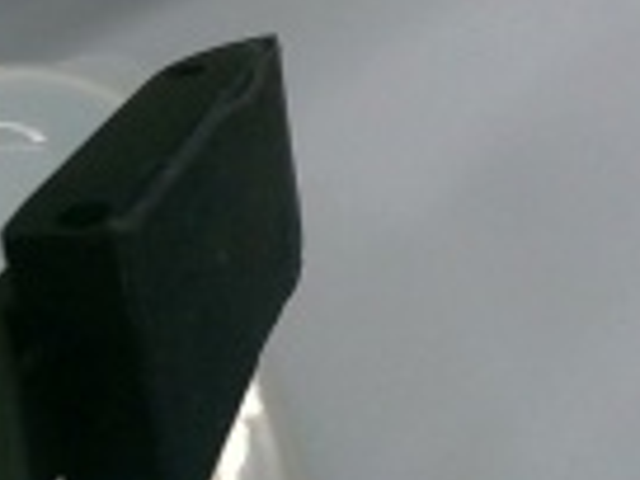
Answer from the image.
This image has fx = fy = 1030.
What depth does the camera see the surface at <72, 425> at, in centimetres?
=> Around 8.3 cm
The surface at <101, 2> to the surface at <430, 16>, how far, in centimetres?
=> Around 7.7 cm
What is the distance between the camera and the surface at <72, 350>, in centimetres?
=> Around 8.0 cm
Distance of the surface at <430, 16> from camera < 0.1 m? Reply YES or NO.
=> NO
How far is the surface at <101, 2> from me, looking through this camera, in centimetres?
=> Around 25.2 cm
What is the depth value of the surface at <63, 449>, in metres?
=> Around 0.084 m
